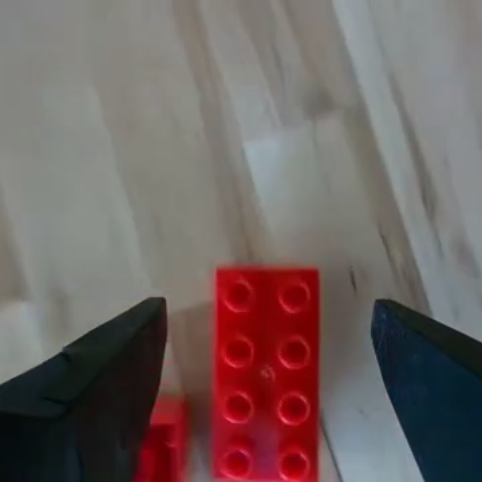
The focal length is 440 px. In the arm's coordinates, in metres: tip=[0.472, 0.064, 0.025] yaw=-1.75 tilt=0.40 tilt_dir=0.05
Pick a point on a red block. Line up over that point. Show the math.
Red block: at (267, 296)
Where the gripper would land: (279, 314)
Error right in the picture ~ -0.004 m
Error up in the picture ~ 0.005 m
Picture right, in the arm's axes = (cos(yaw), sin(yaw)) = (cos(-1.75), sin(-1.75)) = (-0.178, -0.984)
Picture up, in the arm's axes = (-sin(yaw), cos(yaw)) = (0.984, -0.178)
Move = error right * picture right + error up * picture up = -0.004 * (-0.178, -0.984) + 0.005 * (0.984, -0.178) = (0.006, 0.003) m
Target = tip + move = (0.472, 0.064) + (0.006, 0.003) = (0.478, 0.067) m
Length of the move = sqrt(0.006**2 + 0.003**2) = 0.007 m
Already lined up (within 0.02 m)? 0.007 < 0.02, so yes
